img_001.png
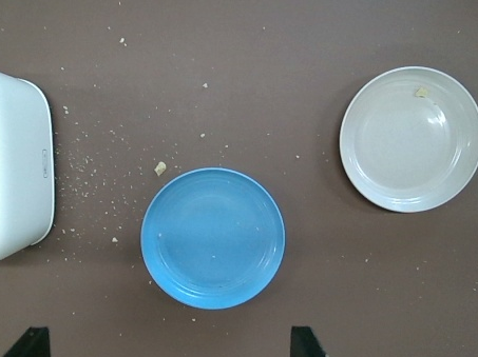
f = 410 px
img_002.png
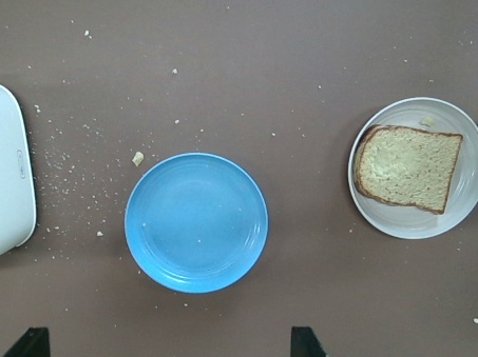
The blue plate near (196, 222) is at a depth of 58.5 centimetres.
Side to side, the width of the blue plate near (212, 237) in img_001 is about 20.0 centimetres.
